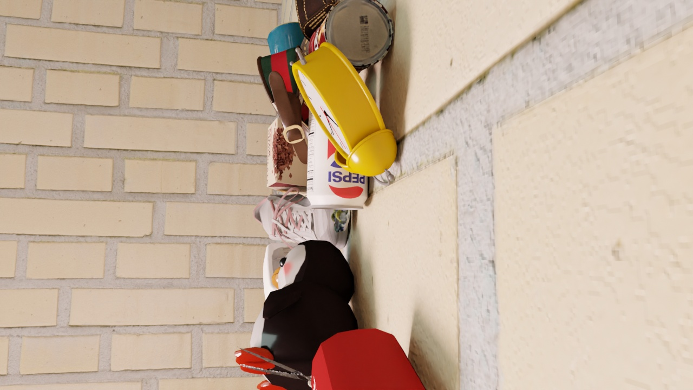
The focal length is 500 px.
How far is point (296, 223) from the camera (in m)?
0.711
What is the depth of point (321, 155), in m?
0.538
